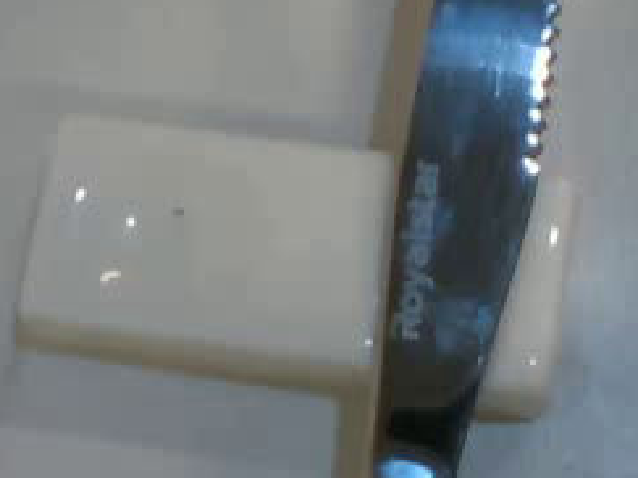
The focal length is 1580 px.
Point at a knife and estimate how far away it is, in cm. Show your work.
Location: (473, 219)
Opposite edges: (395, 227), (520, 245)
Apparent size = sqrt((520 - 395)^2 + (245 - 227)^2) = 126 px
Actual size: about 1.6 cm
Depth = focal length * actual size / apparent size = 1580 * 1.6 / 126 = 20.1 cm
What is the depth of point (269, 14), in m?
0.239
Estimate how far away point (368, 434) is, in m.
0.218
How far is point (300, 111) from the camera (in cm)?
23.5
